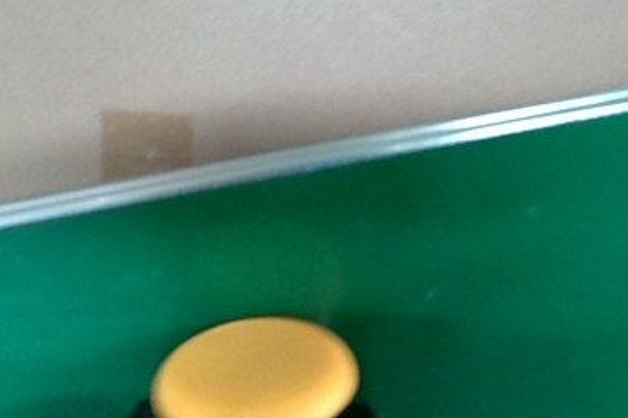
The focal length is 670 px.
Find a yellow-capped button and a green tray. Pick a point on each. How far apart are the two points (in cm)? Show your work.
Yellow-capped button: at (255, 382), depth ≈ 12.9 cm
Green tray: at (587, 295), depth ≈ 14.1 cm
Difference across the image ≈ 7.1 cm
Depth difference = 14.1 - 12.9 = 1.2 cm
Straight-line distance = √(difference across the image² + depth difference²) = √(7.1² + 1.2²) = 7.2 cm
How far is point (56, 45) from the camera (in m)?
0.21
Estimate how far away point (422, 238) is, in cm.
14.0
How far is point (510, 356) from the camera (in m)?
0.14
